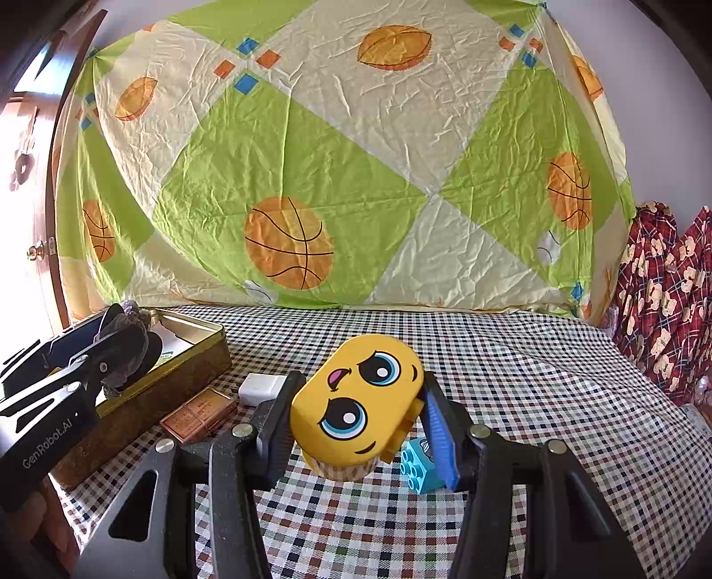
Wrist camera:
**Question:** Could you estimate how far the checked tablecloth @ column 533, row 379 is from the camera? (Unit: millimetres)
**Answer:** 282 millimetres

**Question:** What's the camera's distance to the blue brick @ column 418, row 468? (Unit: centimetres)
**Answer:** 15.5 centimetres

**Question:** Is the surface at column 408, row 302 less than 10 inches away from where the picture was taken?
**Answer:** no

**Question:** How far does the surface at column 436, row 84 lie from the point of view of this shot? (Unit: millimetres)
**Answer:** 341 millimetres

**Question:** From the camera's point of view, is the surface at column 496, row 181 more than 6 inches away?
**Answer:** yes

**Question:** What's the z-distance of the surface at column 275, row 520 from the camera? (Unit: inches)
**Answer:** 5.3 inches

